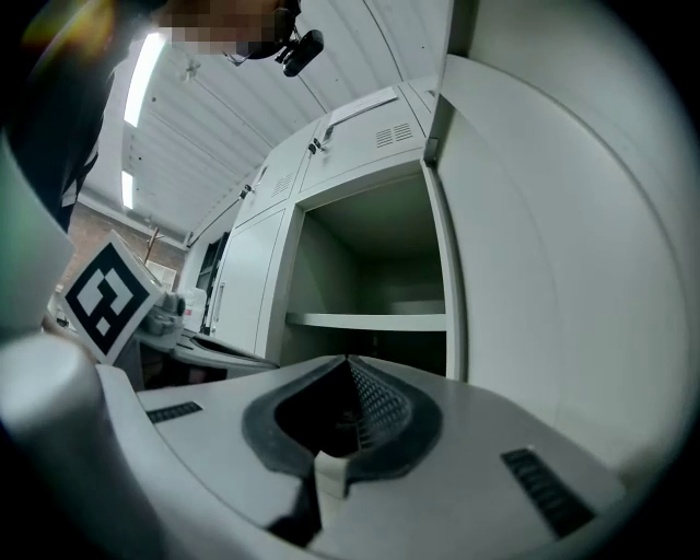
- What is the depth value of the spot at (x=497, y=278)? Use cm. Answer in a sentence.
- The spot at (x=497, y=278) has a depth from the camera of 9.1 cm.
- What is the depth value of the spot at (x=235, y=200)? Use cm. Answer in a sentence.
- The spot at (x=235, y=200) has a depth from the camera of 192.0 cm.
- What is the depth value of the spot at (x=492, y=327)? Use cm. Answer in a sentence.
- The spot at (x=492, y=327) has a depth from the camera of 9.2 cm.
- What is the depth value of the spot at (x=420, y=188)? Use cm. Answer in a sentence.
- The spot at (x=420, y=188) has a depth from the camera of 25.0 cm.
